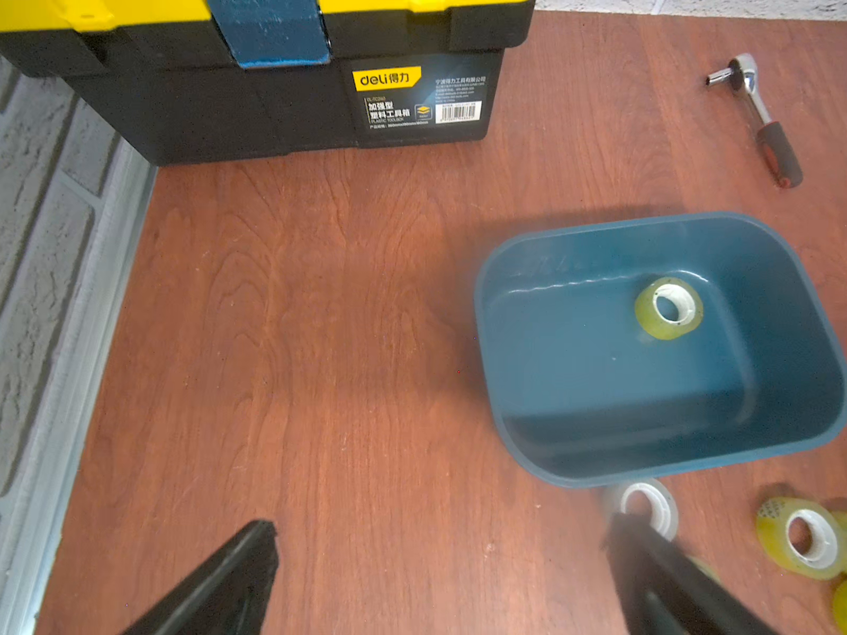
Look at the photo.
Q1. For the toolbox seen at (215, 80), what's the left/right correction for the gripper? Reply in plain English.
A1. Taken left-right from the claw, the toolbox seen at (215, 80) is located 6.9 inches left.

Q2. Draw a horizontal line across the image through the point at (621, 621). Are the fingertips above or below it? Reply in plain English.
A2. The fingertips appear above the point at (621, 621) in the image.

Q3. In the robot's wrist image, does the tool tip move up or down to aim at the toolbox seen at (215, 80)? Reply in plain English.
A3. In the gripper's camera frame, the direction toward the toolbox seen at (215, 80) is up.

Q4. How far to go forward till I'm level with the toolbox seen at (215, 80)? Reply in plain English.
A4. In the gripper's forward direction, the gap from the tips to the toolbox seen at (215, 80) measures 10.2 inches.

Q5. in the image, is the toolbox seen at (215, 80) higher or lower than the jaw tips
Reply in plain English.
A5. The toolbox seen at (215, 80) is higher in the image.

